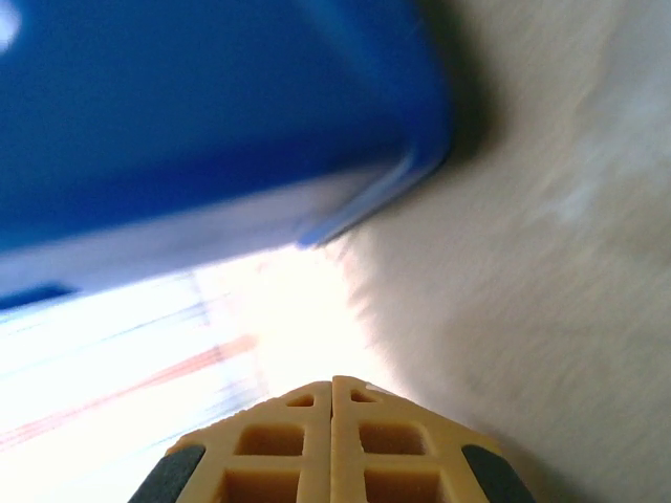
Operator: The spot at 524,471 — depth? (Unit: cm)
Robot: 6.5cm
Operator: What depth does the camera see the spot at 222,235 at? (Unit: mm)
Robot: 58mm
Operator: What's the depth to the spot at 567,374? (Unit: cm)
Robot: 5.1cm
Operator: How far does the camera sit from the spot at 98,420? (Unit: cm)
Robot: 79.1cm
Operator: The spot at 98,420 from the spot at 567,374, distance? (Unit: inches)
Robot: 37.0in
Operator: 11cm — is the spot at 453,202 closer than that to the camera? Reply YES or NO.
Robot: YES
